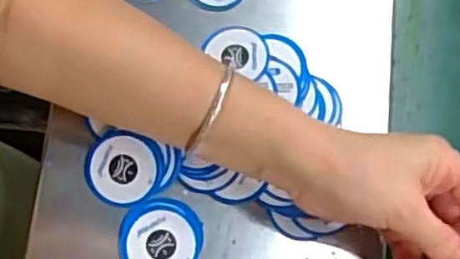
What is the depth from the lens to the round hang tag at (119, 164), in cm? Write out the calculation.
Edge pixels: (84, 168), (163, 168)
Physical size parallel to the image plane ≈ 5.4 cm
Apparent size = 163 − 84 = 79 px
Focal length ≈ 670 px
Depth = focal length × physical size / apparent size = 670 × 5.4 / 79 = 45.8 cm
